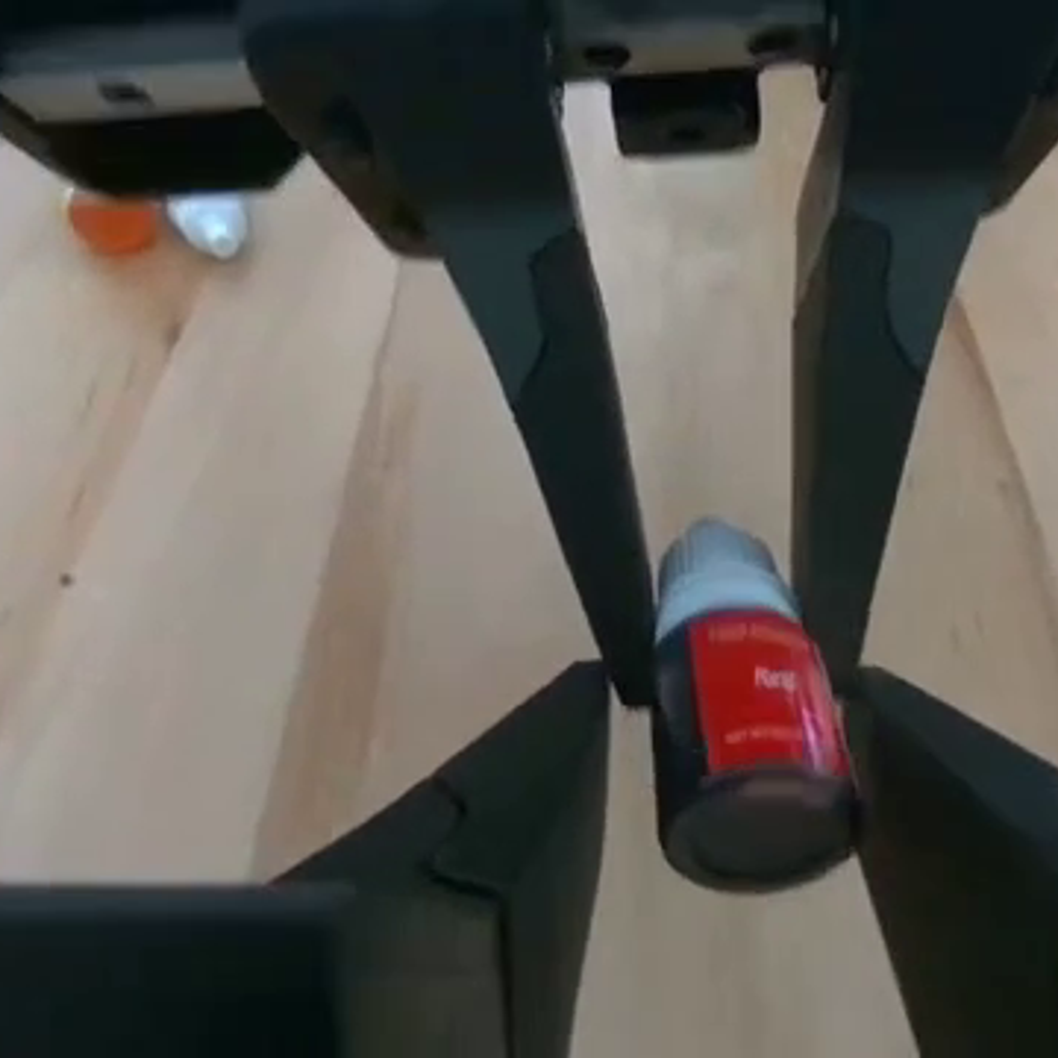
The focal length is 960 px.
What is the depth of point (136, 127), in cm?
13.6
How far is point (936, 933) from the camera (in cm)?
7.8
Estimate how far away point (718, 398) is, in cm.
21.0
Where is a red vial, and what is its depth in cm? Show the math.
Location: (747, 721)
Opposite edges: (652, 709), (834, 700)
Span in the image = √((834 − 652)² + (709 − 700)²) = 182 px
True span ≈ 1.8 cm
Depth = focal length × true span ÷ span in the image = 960 × 1.8 ÷ 182 = 9.5 cm
